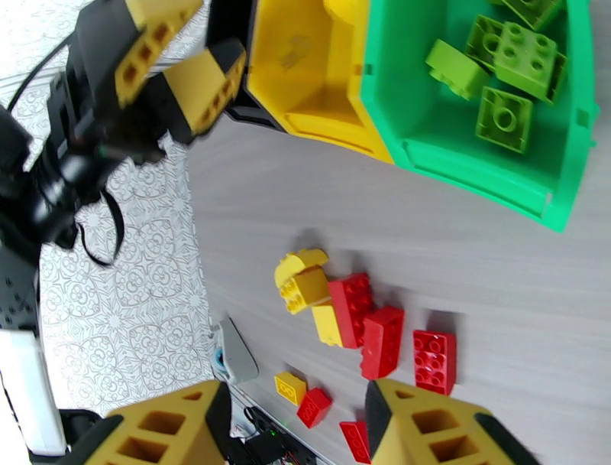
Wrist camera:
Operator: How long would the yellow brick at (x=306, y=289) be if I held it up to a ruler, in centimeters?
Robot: 4.8cm
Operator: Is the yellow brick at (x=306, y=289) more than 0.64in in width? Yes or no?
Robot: Yes
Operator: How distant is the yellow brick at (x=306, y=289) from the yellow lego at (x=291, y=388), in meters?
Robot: 0.177m
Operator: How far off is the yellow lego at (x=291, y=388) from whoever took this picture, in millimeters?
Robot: 402mm
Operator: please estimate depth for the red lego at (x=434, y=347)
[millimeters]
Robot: 218mm
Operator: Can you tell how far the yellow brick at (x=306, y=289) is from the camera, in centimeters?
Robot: 31.6cm
